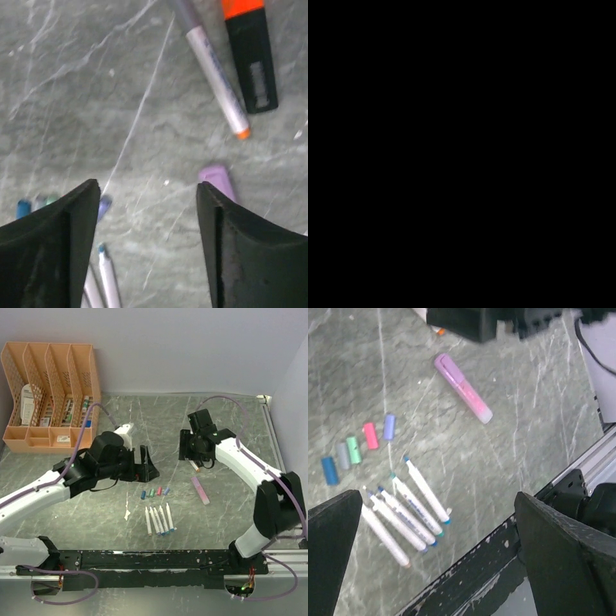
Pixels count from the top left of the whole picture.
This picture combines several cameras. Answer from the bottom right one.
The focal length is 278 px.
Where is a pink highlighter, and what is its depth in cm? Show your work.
Pixel: (469, 398)
Edge pixels: (438, 356), (490, 419)
Size in pixels = √((490 − 438)² + (419 − 356)²) = 82 px
Physical size ≈ 11.8 cm
Distance = focal length × physical size / size in pixels = 278 × 11.8 / 82 = 40.0 cm
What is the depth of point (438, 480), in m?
0.39
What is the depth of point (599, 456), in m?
0.60
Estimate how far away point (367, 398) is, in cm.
33.1
